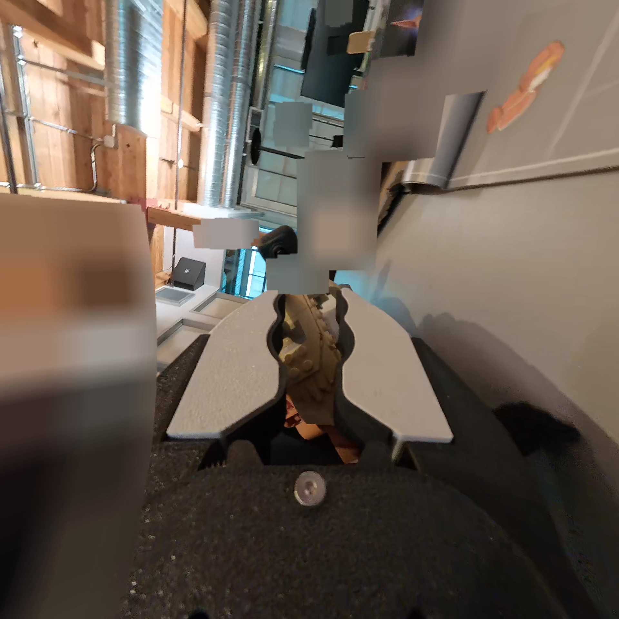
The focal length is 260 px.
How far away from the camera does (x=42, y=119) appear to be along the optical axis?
228.5cm

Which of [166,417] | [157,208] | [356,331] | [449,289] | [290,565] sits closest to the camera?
[290,565]

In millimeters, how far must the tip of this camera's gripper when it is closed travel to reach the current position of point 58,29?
3312

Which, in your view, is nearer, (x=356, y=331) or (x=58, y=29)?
(x=356, y=331)

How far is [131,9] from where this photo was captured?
194.8cm

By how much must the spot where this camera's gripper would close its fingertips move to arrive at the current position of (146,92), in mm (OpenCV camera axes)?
(-1390, -1845, 2071)

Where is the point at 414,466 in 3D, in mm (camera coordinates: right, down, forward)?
(23, 35, 58)

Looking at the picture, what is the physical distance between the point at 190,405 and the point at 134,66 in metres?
3.12

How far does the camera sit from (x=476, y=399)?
0.07 m

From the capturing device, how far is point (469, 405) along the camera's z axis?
71 mm

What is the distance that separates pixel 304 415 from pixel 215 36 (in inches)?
217.29

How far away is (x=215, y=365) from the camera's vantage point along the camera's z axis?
8.1cm

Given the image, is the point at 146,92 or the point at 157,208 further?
the point at 157,208

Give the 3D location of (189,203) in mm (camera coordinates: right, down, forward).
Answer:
(-2044, -1792, 4408)

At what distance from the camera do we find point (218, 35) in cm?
372.9

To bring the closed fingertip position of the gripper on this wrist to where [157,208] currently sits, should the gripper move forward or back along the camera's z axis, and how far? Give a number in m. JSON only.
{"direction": "forward", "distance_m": 2.863}

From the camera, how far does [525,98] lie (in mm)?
145

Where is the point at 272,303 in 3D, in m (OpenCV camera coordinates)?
(-0.016, -0.003, 0.111)

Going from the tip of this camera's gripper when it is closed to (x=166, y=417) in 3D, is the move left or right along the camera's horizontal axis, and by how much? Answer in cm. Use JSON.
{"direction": "left", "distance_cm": 3.6}

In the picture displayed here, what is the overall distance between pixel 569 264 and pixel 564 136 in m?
0.06

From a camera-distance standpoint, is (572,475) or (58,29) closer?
(572,475)

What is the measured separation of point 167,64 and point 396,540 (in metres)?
5.05

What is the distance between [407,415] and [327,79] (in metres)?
5.86

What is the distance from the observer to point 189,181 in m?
4.70

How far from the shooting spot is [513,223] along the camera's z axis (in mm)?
137

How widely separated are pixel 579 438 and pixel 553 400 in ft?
0.05

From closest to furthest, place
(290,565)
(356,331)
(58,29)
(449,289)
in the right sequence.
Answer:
(290,565) → (356,331) → (449,289) → (58,29)
